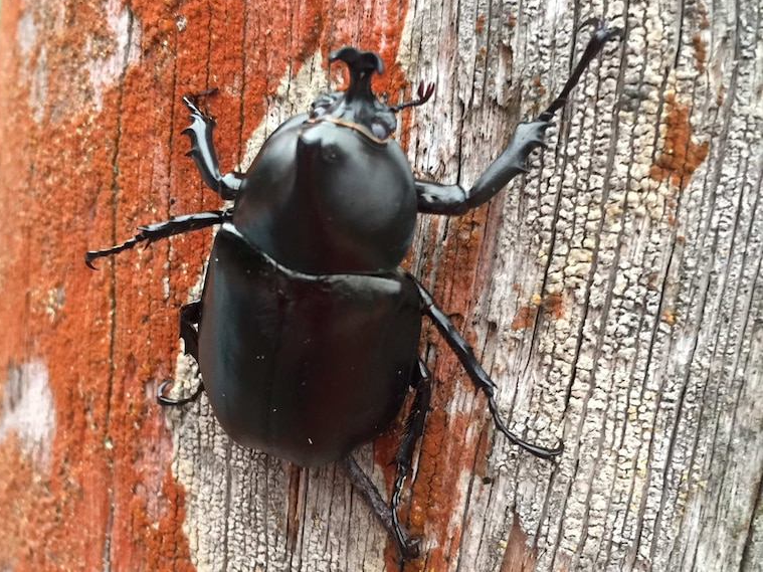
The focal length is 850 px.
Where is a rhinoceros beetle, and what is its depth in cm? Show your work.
Pixel: (331, 281)
Endpoints: (291, 458), (379, 60)
Apparent span = sqrt((379 - 291)**2 + (458 - 60)**2) = 408 px
Physical span ~ 4.9 cm
Depth = focal length * physical span / apparent span = 850 * 4.9 / 408 = 10.2 cm
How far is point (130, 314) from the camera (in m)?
0.116
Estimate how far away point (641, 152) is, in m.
0.095
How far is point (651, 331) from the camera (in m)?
0.097
